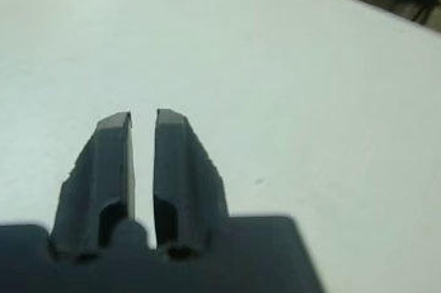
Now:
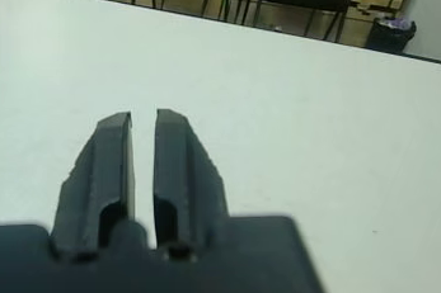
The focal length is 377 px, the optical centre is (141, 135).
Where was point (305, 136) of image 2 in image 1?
[367, 115]
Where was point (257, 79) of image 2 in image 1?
[325, 45]
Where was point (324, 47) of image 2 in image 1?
[409, 30]
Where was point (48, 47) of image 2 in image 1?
out of view
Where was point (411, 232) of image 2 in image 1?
out of view
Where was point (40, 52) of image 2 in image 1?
out of view
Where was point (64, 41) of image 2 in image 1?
out of view
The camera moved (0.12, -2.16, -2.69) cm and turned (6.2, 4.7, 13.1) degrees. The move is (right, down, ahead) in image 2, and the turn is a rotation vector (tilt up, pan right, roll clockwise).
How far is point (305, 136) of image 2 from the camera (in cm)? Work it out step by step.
Same point in image 1: (367, 115)
Lens distortion: small
Corrected for the turn = (367, 115) rotated by (-6.2, -4.7, -13.1) degrees = (321, 111)
Shift in y = 111 - 136 = -25 px
Pixels from centre = 111 - 135 = -24 px
Depth = (focal length * move down - pixels from centre * move ahead) / shift = (377 * (-2.16) - (-24) * (-2.69)) / (-25) = (-814.32 - 64.56) / (-25) = -878.88 / (-25) = 35.2 cm
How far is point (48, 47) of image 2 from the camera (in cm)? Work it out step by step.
Same point in image 1: out of view, so can't triangulate
Depth by eye: about 45.9 cm
